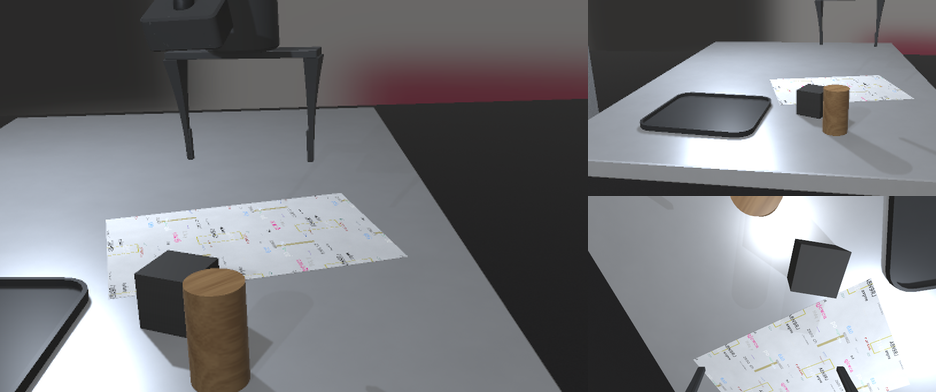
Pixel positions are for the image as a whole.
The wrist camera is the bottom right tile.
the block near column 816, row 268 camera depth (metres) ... 0.191
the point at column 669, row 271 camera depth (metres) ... 0.253
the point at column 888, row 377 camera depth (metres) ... 0.305
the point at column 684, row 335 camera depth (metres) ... 0.293
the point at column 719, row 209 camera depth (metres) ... 0.221
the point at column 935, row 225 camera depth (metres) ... 0.214
